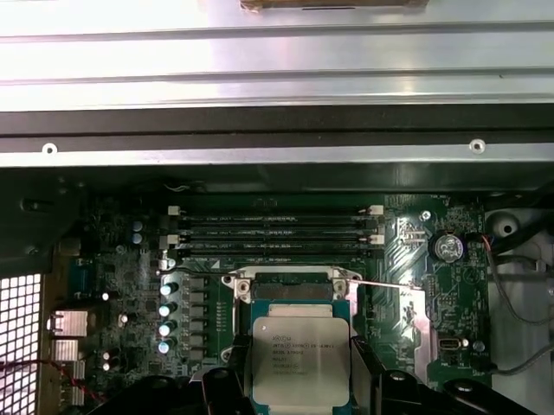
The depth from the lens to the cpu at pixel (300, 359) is 14.5 cm.
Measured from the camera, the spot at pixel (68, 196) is 20.5 cm away.
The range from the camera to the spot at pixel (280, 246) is 25.2 cm.
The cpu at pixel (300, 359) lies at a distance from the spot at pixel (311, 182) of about 11.7 cm.
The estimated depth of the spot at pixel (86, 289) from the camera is 25.3 cm.
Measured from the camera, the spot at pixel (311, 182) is 22.8 cm away.
